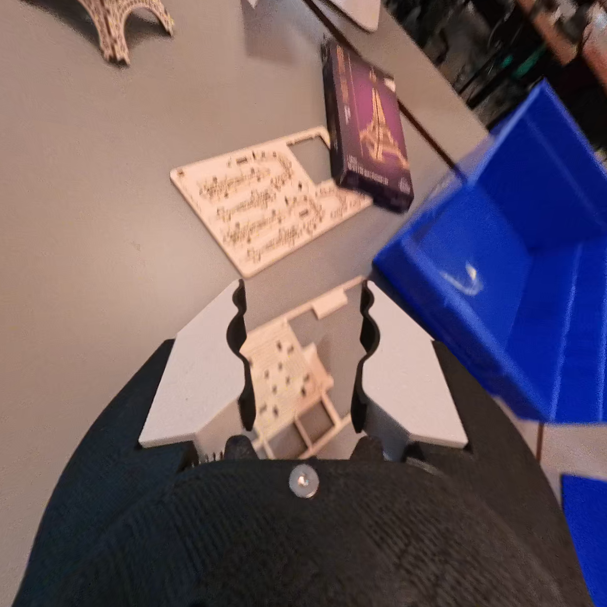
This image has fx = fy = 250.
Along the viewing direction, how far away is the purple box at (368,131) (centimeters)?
26.0 centimeters
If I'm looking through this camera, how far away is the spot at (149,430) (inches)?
2.4 inches
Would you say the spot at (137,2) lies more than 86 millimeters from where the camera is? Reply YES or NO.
YES
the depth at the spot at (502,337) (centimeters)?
29.3 centimeters
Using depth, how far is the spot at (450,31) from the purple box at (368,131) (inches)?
130.7 inches
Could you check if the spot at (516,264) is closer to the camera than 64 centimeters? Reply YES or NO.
YES
